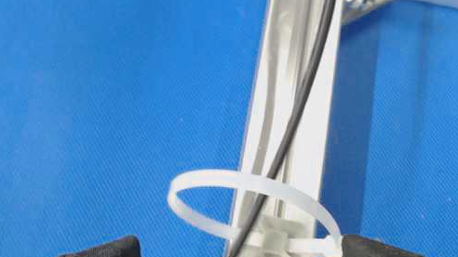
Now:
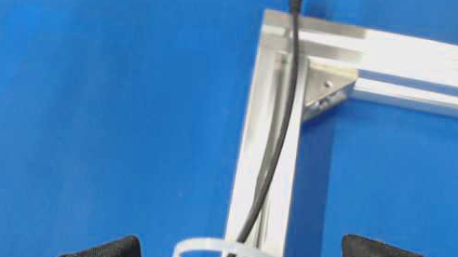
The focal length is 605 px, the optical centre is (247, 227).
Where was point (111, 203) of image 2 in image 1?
[91, 131]
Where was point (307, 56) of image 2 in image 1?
out of view
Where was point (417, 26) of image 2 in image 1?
out of view
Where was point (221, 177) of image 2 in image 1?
[234, 98]
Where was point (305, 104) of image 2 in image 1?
[346, 1]
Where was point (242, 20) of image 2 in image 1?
out of view
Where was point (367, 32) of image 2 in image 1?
out of view
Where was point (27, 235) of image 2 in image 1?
out of view
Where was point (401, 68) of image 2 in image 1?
out of view
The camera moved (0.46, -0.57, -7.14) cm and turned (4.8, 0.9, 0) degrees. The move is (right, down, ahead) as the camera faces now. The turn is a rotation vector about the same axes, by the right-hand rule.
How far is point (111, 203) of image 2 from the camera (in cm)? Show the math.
Same point in image 1: (91, 131)
Lens distortion: small
With the camera's turn undone = (91, 131) rotated by (-4.8, -0.9, 0) degrees = (82, 182)
Parallax in x = 82 − 111 = -29 px
Pixels from centre = 82 − 247 = -165 px
Depth = (focal length × move right − pixels from centre × move ahead) / parallax = (605 × 0.46 − (-165) × (-7.14)) / (-29) = (278.3 − 1178.1) / (-29) = -899.8 / (-29) = 31.0 cm
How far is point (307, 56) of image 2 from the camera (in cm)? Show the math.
Same point in image 1: out of view, so can't triangulate
Depth ≈ 34.0 cm
